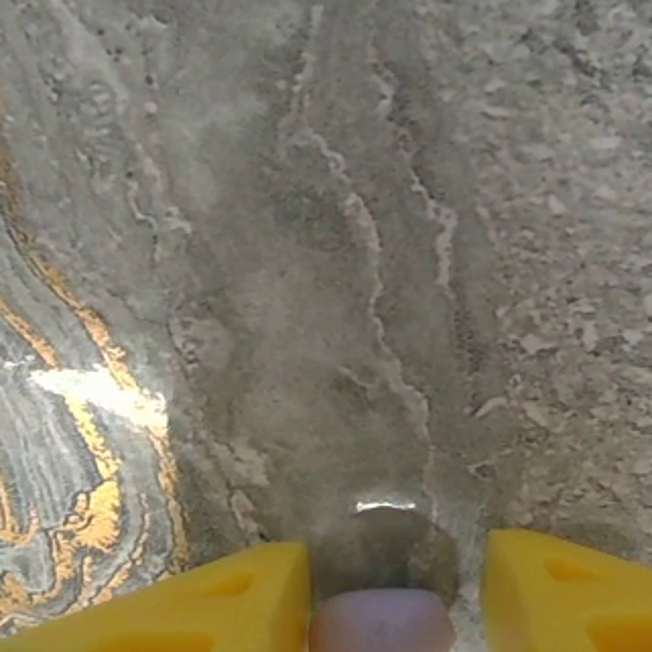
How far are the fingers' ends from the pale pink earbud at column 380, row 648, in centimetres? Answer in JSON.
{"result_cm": 0.9}
